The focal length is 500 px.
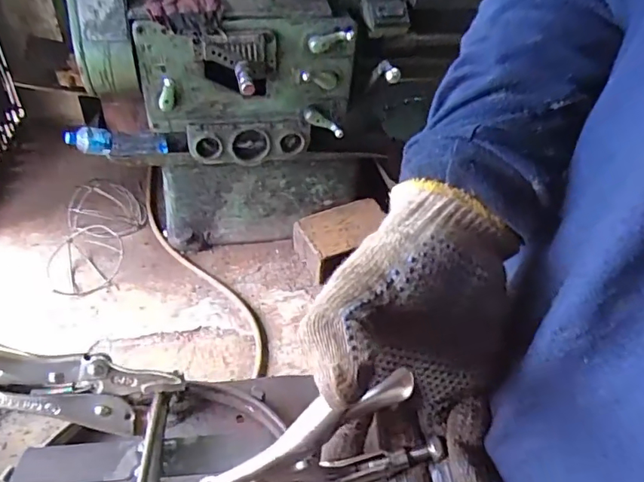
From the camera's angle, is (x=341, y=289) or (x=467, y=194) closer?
(x=341, y=289)

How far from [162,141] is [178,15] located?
0.43 m

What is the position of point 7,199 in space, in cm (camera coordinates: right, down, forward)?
(-111.6, -14.8, 174.7)

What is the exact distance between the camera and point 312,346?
0.654ft

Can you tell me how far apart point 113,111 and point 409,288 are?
1.60 meters

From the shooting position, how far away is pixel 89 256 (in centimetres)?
161.8

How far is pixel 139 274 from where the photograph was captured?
5.263 feet

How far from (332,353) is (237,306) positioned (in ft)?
4.51

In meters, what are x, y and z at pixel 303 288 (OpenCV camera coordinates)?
(-0.060, 0.155, 1.604)

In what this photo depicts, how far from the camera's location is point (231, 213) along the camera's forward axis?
167.4cm

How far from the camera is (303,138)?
1.41 metres

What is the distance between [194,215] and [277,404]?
1311mm

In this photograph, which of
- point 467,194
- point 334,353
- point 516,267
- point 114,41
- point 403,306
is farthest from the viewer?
point 114,41

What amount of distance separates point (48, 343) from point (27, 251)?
373 millimetres

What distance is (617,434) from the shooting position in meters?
0.22

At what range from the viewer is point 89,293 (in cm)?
154.7

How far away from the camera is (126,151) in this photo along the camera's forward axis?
140.2cm

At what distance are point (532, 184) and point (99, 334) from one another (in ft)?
4.65

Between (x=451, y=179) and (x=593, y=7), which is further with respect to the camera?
(x=593, y=7)

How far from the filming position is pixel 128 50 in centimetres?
118.7

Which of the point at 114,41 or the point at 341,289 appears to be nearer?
the point at 341,289

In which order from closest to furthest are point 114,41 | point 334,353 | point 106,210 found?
point 334,353 → point 114,41 → point 106,210

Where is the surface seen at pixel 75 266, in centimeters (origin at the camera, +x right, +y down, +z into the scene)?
(-79.8, 8.2, 159.5)
